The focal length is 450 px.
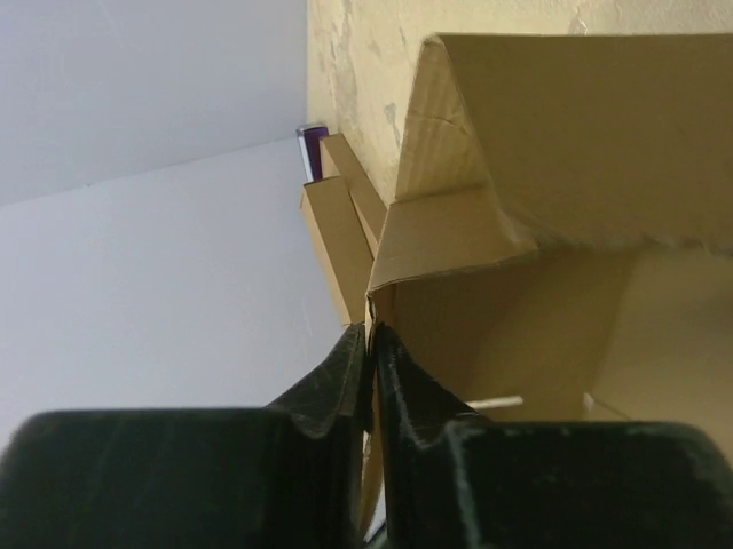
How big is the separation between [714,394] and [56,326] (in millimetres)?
811

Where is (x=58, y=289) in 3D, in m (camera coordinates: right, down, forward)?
(-0.500, 0.013, 0.704)

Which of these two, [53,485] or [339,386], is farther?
[339,386]

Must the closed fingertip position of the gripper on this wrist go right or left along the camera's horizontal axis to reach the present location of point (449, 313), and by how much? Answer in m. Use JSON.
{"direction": "right", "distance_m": 0.030}

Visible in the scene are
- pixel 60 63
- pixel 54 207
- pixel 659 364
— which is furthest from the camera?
pixel 54 207

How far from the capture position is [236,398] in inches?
27.47

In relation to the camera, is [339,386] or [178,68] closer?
[339,386]

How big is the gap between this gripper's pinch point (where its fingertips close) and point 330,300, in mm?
620

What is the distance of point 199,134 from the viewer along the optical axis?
0.741m

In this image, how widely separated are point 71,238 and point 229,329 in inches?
11.87

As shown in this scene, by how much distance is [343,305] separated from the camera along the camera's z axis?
1.766ft

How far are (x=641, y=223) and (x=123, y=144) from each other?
2.549ft

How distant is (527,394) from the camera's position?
21.6 cm

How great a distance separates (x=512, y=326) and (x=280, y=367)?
58.0cm

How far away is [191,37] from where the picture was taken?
22.20 inches

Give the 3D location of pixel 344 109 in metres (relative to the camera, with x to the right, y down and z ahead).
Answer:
(-0.040, -0.218, 0.569)

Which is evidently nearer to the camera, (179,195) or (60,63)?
(60,63)

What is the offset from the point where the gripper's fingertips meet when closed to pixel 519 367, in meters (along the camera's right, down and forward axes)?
(0.067, 0.022, 0.056)

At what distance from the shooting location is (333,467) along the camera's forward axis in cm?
4.9

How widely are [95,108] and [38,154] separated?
127mm

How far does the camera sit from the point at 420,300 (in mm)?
168

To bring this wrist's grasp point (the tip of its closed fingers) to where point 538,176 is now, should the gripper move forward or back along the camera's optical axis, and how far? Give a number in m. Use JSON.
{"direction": "back", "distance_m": 0.041}

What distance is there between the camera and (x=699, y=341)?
0.566 feet

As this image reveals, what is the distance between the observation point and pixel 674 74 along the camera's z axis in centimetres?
12.5

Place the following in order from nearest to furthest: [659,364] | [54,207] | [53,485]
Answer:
1. [53,485]
2. [659,364]
3. [54,207]

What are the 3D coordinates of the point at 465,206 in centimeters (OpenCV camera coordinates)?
(2.9, -2.4, 14.6)

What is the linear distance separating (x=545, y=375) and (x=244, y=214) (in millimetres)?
672
